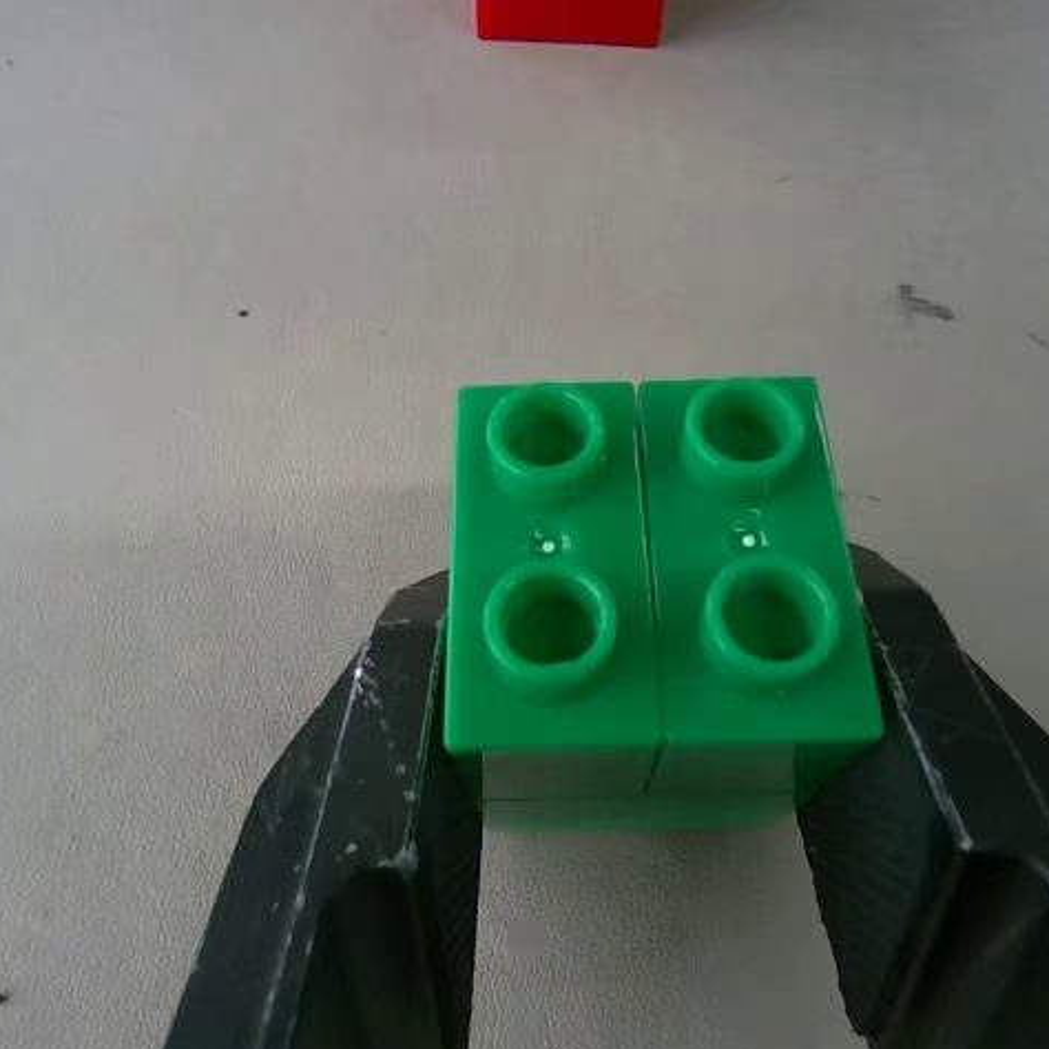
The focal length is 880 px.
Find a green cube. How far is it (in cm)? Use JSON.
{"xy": [576, 596], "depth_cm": 7.1}
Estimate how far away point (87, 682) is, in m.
0.094
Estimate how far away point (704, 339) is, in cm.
11.1
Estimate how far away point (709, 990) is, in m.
0.071
